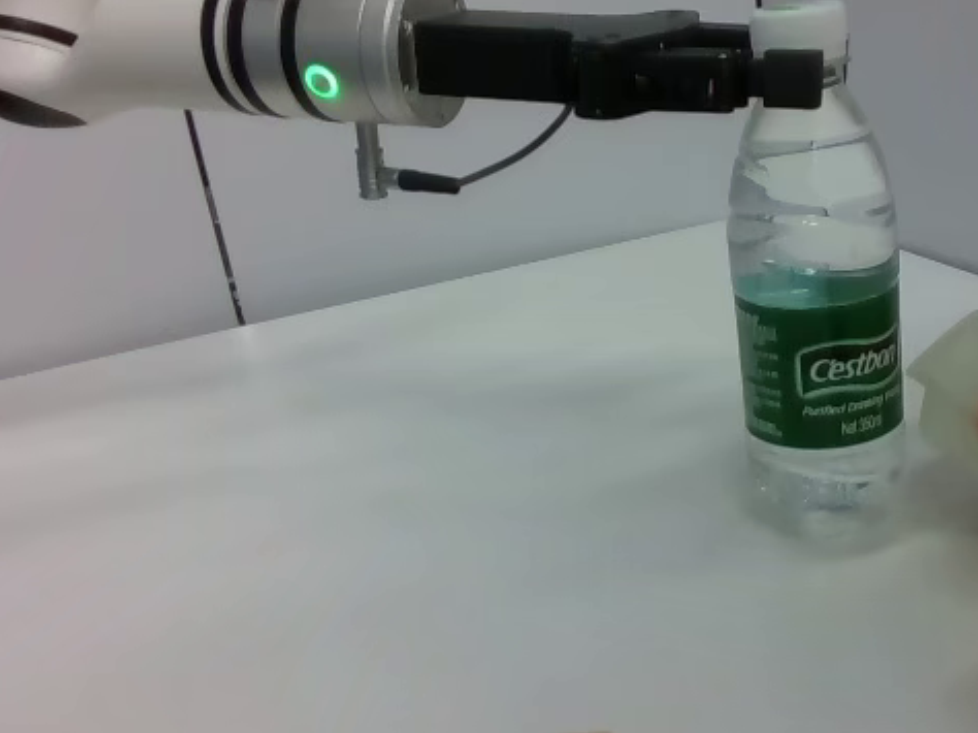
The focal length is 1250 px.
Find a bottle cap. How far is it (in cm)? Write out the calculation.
Pixel: (816, 23)
Edge pixels: (752, 32), (846, 32)
Apparent span = 846 - 752 = 94 px
Physical span: about 3.2 cm
Distance = focal length * physical span / apparent span = 1250 * 3.2 / 94 = 42.6 cm
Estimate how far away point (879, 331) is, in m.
0.443
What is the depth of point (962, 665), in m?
0.397
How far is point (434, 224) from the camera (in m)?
0.891
